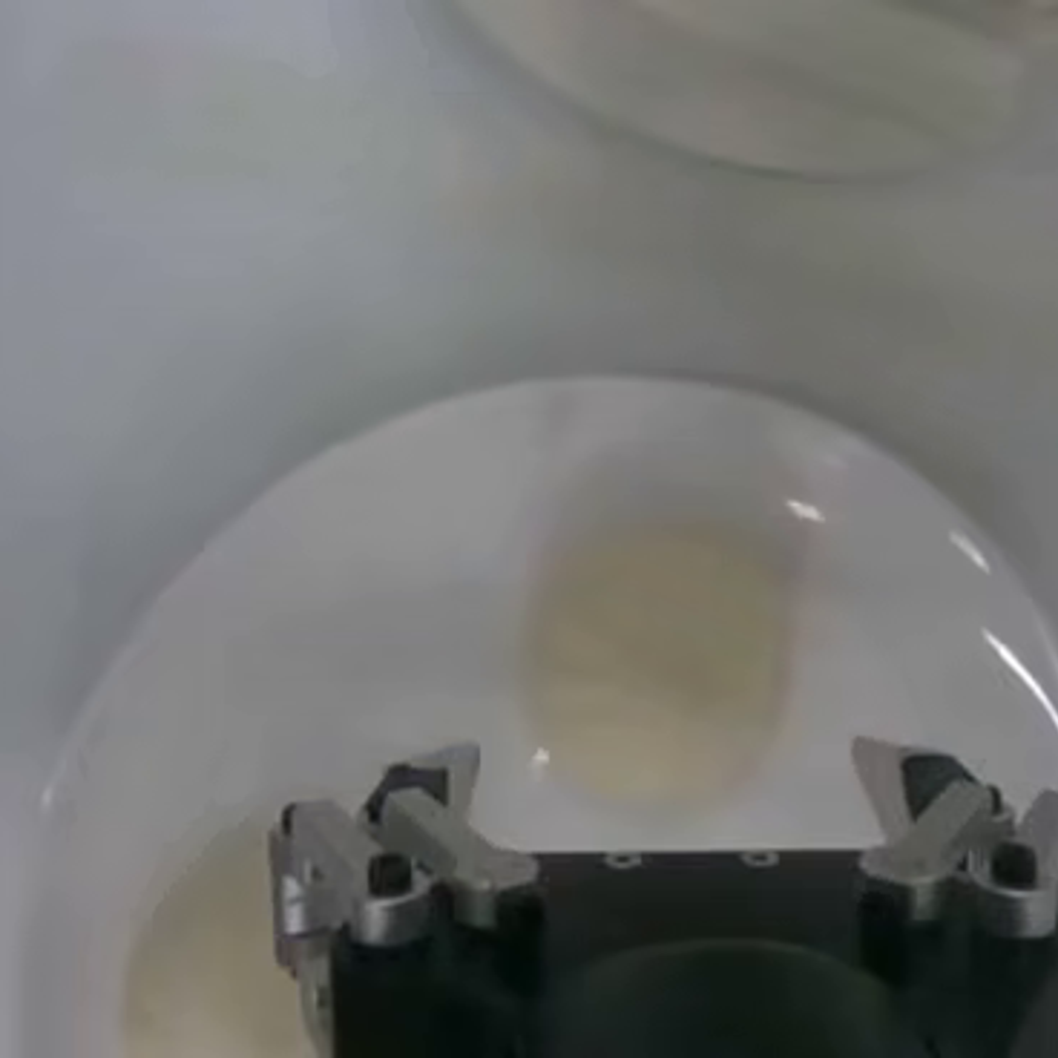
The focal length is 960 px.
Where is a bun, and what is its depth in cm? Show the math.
Position in the image: (654, 659)
Edges: (659, 527), (659, 803)
Apparent size = 803 - 527 = 276 px
Physical size ≈ 8.0 cm
Distance from the camera = focal length × physical size / apparent size = 960 × 8.0 / 276 = 27.8 cm
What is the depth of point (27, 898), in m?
0.247
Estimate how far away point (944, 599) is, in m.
0.289
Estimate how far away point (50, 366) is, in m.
0.249
